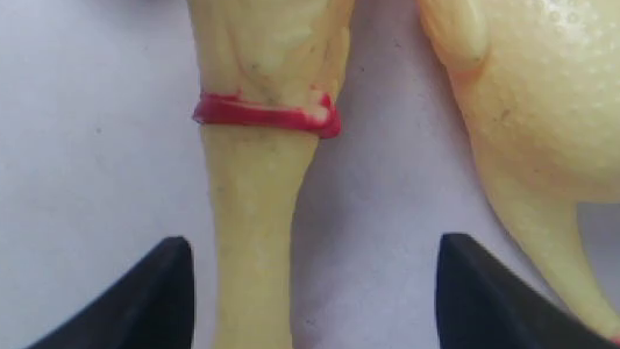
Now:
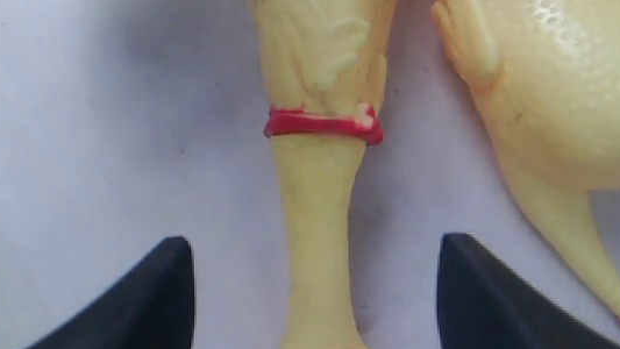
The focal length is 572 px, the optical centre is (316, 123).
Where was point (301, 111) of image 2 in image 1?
[237, 98]
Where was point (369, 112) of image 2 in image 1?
[323, 101]
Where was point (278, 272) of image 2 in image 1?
[211, 279]
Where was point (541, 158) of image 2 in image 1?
[528, 164]
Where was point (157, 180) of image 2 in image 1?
[67, 165]
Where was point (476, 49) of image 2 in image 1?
[460, 27]
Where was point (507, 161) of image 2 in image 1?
[486, 161]
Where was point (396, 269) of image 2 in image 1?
[349, 279]
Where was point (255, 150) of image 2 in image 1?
[189, 133]
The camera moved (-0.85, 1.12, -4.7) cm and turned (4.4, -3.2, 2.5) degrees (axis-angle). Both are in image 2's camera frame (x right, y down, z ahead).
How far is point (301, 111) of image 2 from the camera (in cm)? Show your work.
Same point in image 1: (237, 98)
Lens distortion: small
With the camera's turn undone = (237, 98) rotated by (-4.4, 3.2, -2.5) degrees = (269, 145)
Parallax in y = 145 − 111 = 34 px
Pixels from centre = 145 − 123 = 22 px
Depth = (focal length × move down − pixels from centre × move ahead) ÷ parallax = (572 × 1.12 − 22 × (-4.7)) ÷ 34 = (640.64 − (-103.4)) ÷ 34 = 744.04 ÷ 34 = 21.9 cm
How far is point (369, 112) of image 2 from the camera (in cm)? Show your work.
Same point in image 1: (323, 101)
Lens distortion: small
With the camera's turn undone = (323, 101) rotated by (-4.4, 3.2, -2.5) degrees = (355, 144)
Parallax in y = 144 − 112 = 32 px
Pixels from centre = 144 − 123 = 21 px
Depth = (focal length × move down − pixels from centre × move ahead) ÷ parallax = (572 × 1.12 − 21 × (-4.7)) ÷ 32 = (640.64 − (-98.7)) ÷ 32 = 739.34 ÷ 32 = 23.1 cm
